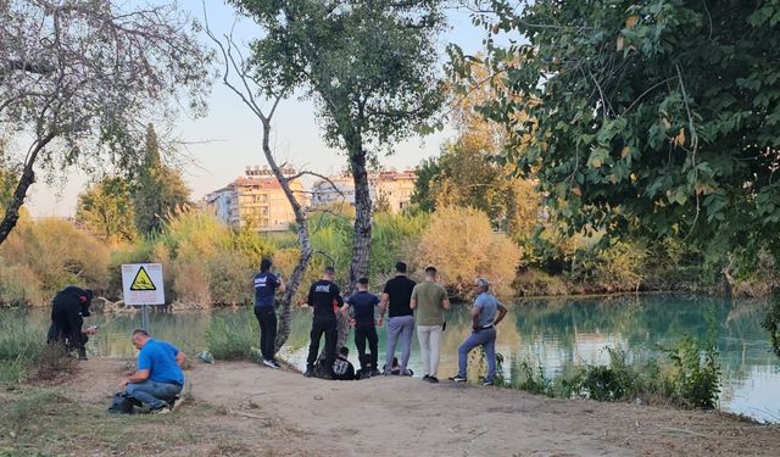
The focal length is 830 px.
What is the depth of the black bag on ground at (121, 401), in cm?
872.7
